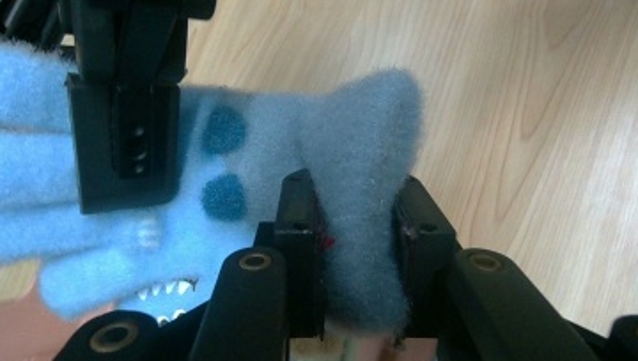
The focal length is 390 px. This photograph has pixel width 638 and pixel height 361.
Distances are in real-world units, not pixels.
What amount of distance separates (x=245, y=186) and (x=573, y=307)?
0.584 feet

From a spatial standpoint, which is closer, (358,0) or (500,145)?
(500,145)

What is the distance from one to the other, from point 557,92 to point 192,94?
0.670ft

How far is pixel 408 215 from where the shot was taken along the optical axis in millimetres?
78

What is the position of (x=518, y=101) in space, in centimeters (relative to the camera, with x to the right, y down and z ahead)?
(11.7, -4.6, 22.8)

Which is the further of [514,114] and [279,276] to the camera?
[514,114]

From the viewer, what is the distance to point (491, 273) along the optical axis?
2.65 inches

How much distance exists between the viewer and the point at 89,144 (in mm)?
94

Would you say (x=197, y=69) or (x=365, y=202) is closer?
(x=365, y=202)

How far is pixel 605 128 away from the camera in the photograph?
208mm

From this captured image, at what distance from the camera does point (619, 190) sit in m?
0.198

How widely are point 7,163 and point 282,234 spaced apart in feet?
0.254

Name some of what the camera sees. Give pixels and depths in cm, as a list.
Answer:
- glove (291, 145): 10.4 cm

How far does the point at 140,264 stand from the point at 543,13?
0.260m

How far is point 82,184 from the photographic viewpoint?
9.7 cm

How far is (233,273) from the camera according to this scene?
0.209 feet

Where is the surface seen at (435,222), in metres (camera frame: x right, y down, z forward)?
(0.023, 0.008, 0.075)

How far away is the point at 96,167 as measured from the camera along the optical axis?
9.7cm
